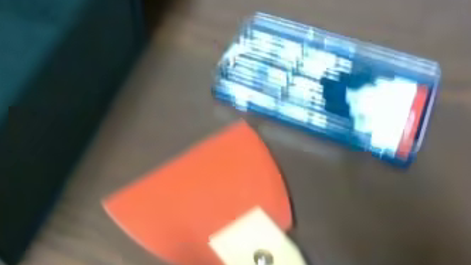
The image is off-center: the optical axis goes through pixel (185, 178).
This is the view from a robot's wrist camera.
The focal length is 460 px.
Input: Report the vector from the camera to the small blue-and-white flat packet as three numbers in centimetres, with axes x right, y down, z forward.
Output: (9.0, -5.9, 29.6)
